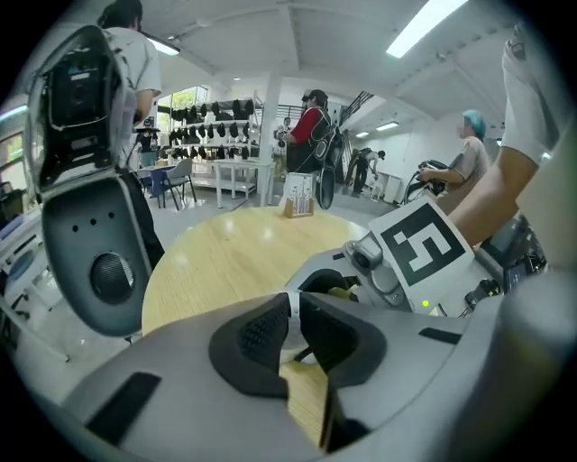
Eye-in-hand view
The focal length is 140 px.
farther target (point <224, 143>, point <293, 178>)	point <224, 143>
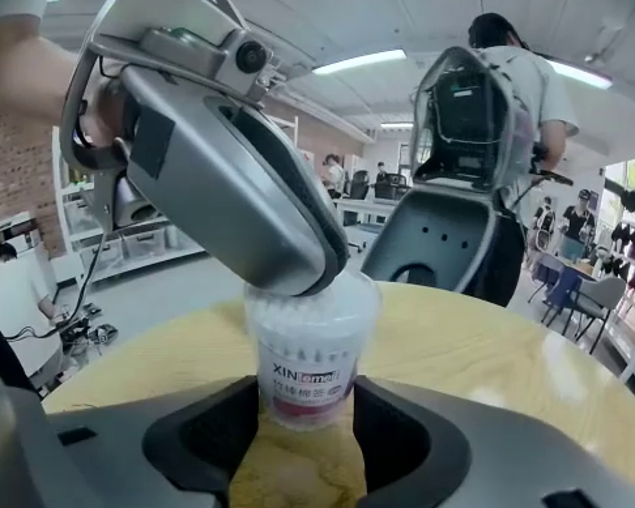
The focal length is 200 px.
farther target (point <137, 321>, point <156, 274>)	point <156, 274>
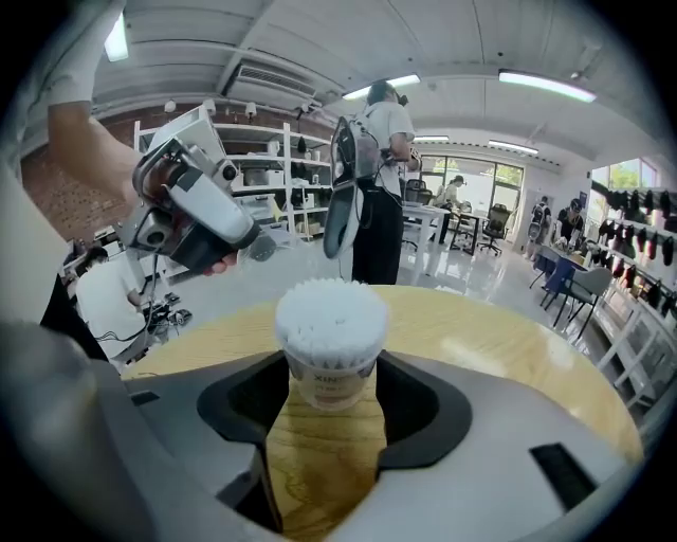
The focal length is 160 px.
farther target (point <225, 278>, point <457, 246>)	point <457, 246>
